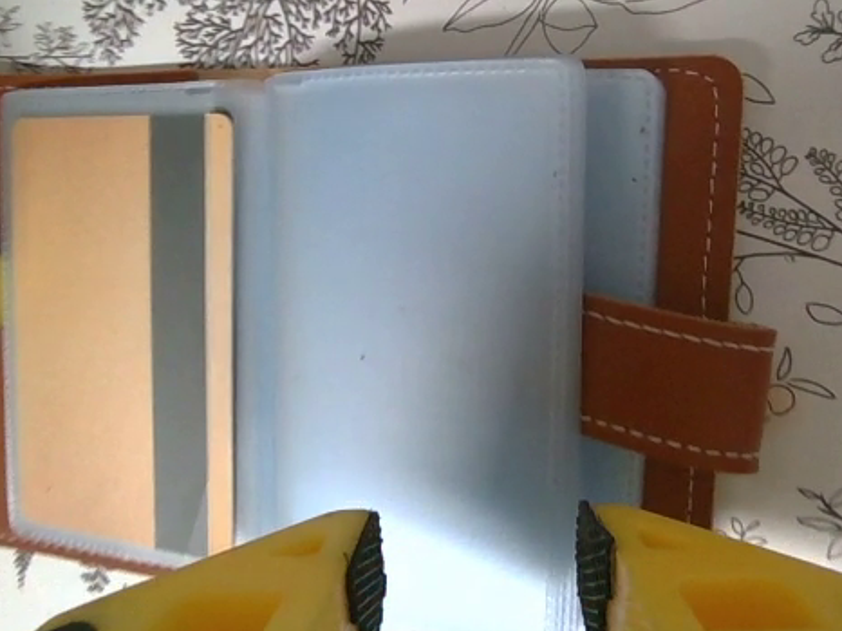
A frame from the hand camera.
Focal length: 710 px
After a 10 centimetres push forward along its pointing axis, is the end effector still shy of the tan card at column 87, row 326? Return JSON.
=> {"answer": false}
How far apart are the jaw tips and the pale leaf at column 430, row 326? Answer in centimetres. Round it. Return JSON.
=> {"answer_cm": 4}
I'm trying to aim at the tan card at column 87, row 326 — tell me the sideways and up/down shift. Answer in centimetres. Round it. Return JSON. Positive means right and up.
=> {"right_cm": -8, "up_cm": 0}
